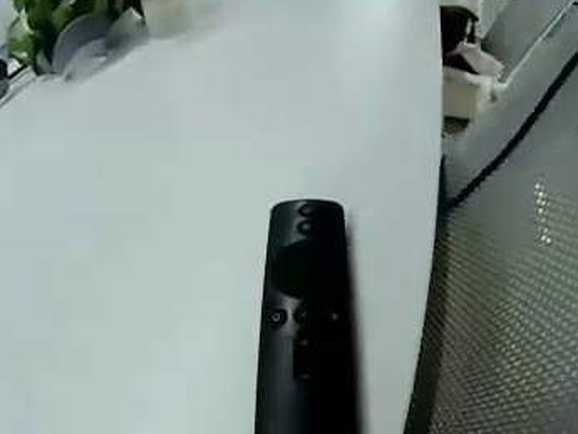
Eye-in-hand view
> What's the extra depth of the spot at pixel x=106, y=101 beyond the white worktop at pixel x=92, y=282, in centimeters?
16.0
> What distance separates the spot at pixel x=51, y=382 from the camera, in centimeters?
13.4
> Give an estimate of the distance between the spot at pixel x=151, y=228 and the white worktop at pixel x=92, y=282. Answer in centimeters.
4.7
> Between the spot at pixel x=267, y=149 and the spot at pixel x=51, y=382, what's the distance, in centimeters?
19.3
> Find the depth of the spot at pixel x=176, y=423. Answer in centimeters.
12.2
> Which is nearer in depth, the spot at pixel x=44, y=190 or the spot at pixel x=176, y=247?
spot at pixel x=176, y=247
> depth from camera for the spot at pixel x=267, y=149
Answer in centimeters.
23.7
